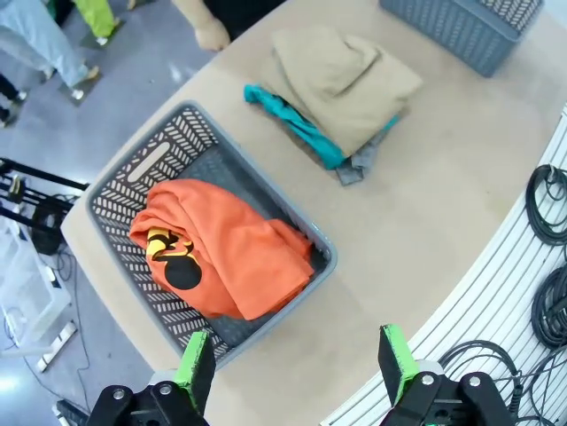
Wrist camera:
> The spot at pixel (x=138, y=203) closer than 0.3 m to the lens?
No
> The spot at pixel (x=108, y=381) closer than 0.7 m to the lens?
No
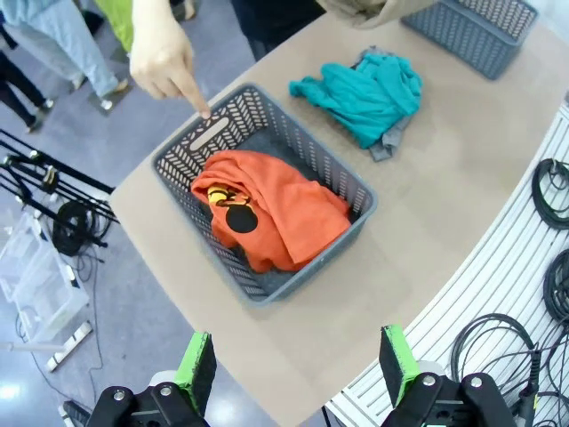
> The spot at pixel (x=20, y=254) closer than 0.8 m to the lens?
No
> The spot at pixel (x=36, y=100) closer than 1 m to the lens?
No
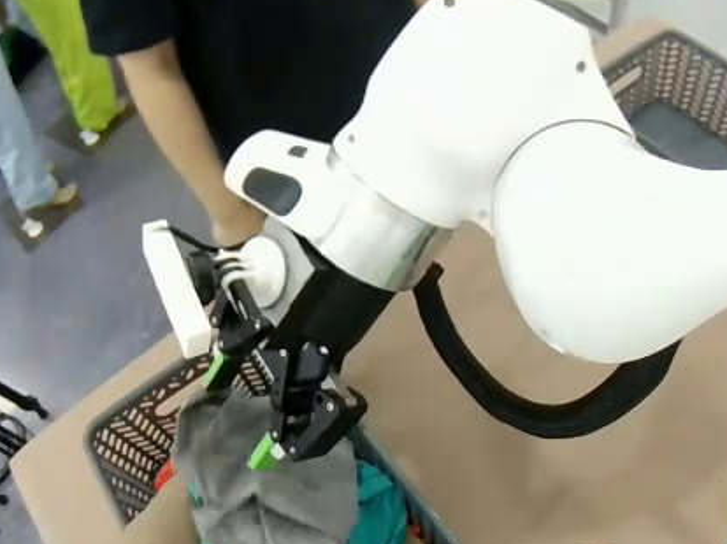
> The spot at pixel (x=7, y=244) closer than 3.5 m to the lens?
Yes
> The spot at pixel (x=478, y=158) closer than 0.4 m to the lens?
Yes
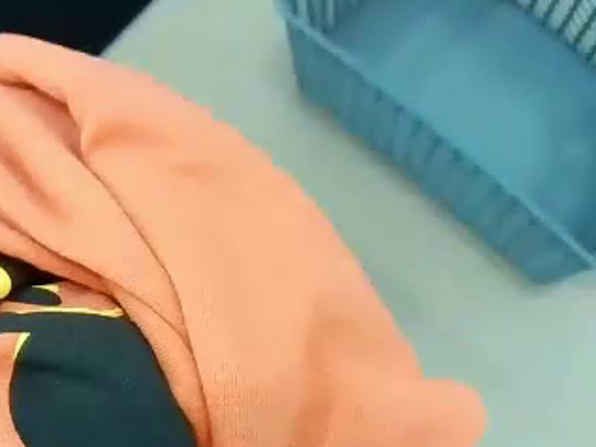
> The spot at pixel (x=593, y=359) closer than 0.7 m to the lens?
Yes
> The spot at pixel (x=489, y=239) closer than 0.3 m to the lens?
No
